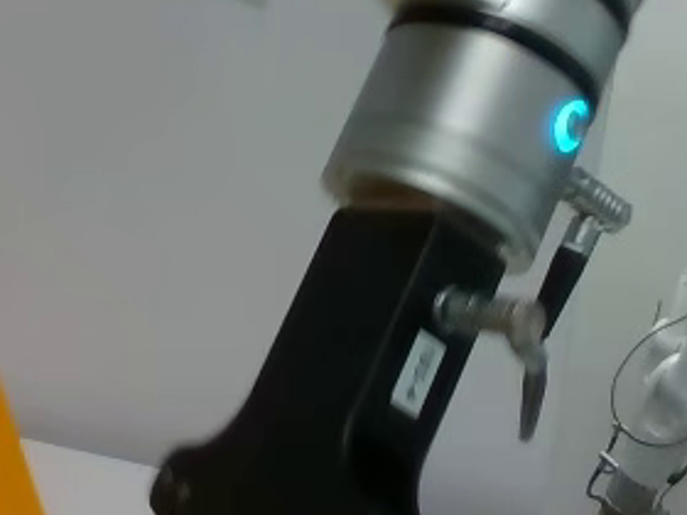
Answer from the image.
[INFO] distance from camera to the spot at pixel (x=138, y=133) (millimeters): 817
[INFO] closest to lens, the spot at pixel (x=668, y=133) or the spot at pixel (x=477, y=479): spot at pixel (x=477, y=479)
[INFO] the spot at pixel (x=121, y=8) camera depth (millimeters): 810
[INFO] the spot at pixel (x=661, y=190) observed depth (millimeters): 2477
